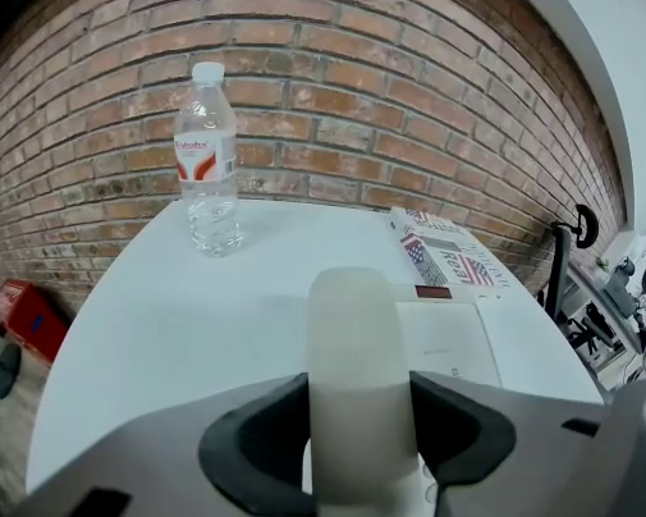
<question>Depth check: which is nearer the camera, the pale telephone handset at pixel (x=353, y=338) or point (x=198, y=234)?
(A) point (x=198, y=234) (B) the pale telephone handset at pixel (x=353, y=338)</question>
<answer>B</answer>
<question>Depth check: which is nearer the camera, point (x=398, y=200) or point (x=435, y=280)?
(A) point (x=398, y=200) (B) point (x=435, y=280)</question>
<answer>B</answer>
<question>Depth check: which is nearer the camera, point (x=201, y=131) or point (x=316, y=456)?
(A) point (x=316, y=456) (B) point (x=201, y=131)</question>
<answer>A</answer>
